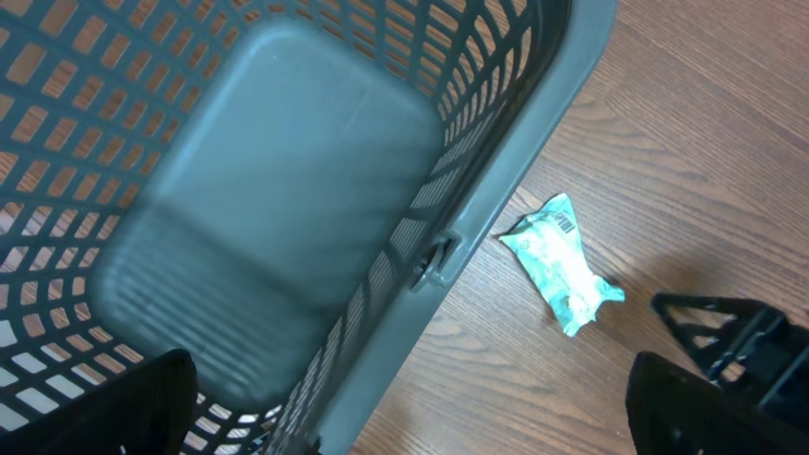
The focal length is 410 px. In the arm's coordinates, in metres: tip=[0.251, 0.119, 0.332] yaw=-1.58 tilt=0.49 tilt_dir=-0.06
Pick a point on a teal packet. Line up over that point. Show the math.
Teal packet: at (544, 239)
Spot straight below the gripper: (399, 319)
Gap right in the image: about 0.157 m
Gap up in the image: about 0.034 m
Image right, in the arm's axes = (cos(yaw), sin(yaw)) = (cos(-1.58), sin(-1.58)) = (-0.009, -1.000)
Image up, in the arm's axes = (-sin(yaw), cos(yaw)) = (1.000, -0.009)
Move = gap right * image right + gap up * image up = 0.157 * (-0.009, -1.000) + 0.034 * (1.000, -0.009) = (0.033, -0.157) m
Target = tip + move = (0.251, 0.119) + (0.033, -0.157) = (0.284, -0.038) m
Distance to move = sqrt(0.033^2 + (-0.157)^2) = 0.160 m
Lined up already (within 0.02 m)? 0.160 >= 0.02, so no
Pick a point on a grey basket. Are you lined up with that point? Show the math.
Grey basket: at (268, 156)
Spot straight below the gripper: (399, 319)
Gap right in the image: about -0.132 m
Gap up in the image: about 0.118 m
Image right, in the arm's axes = (cos(yaw), sin(yaw)) = (cos(-1.58), sin(-1.58)) = (-0.009, -1.000)
Image up, in the arm's axes = (-sin(yaw), cos(yaw)) = (1.000, -0.009)
Move = gap right * image right + gap up * image up = -0.132 * (-0.009, -1.000) + 0.118 * (1.000, -0.009) = (0.119, 0.131) m
Target = tip + move = (0.251, 0.119) + (0.119, 0.131) = (0.370, 0.250) m
Distance to move = sqrt(0.119^2 + 0.131^2) = 0.177 m
Lined up (within 0.02 m)? 0.177 >= 0.02, so no
